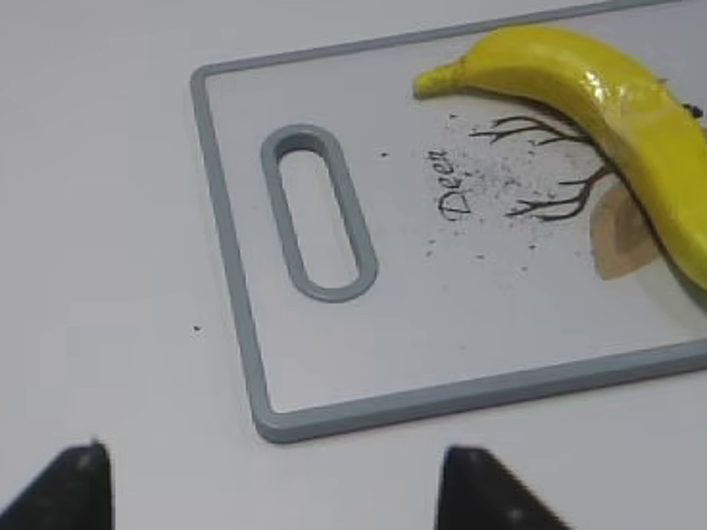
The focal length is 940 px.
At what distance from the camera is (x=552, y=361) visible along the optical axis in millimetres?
397

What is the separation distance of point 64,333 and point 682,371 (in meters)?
0.260

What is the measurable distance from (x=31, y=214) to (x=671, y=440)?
29.9 centimetres

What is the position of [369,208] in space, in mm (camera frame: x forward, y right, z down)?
(446, 8, -27)

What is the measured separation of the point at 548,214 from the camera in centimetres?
44.6

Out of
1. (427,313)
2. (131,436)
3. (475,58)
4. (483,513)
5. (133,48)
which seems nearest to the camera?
(483,513)

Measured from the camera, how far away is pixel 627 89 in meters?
0.454

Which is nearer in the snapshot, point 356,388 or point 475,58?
point 356,388

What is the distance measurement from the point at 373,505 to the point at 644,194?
7.35 inches

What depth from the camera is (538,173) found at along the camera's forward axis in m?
0.461

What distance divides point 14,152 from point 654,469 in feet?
1.084

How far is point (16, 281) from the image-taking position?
418 mm

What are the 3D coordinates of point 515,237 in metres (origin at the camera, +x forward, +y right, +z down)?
(0.436, 0.073, -0.013)

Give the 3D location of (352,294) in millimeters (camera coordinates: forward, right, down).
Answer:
(414, -1, 13)

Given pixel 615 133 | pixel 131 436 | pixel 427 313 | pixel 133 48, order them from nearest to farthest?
pixel 131 436, pixel 427 313, pixel 615 133, pixel 133 48

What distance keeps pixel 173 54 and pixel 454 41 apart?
154mm

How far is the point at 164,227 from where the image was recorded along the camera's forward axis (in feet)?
1.446

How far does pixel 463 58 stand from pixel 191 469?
0.828ft

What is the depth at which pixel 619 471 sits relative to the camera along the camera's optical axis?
37.4 cm

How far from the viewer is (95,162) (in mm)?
466

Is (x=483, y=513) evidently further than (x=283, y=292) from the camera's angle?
No

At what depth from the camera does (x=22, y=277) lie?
420 millimetres

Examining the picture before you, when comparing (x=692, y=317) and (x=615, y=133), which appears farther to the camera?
(x=615, y=133)
